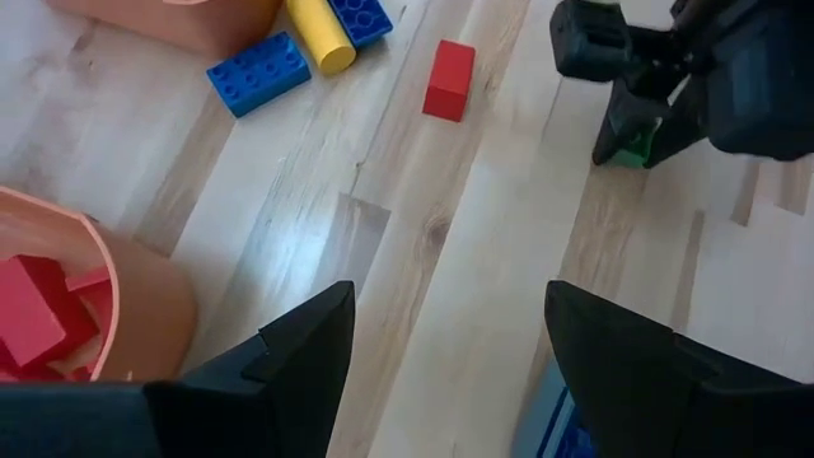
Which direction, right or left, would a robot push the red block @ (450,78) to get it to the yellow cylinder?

Left.

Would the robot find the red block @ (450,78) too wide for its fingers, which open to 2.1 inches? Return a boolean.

False

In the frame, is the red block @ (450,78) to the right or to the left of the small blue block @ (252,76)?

Right.

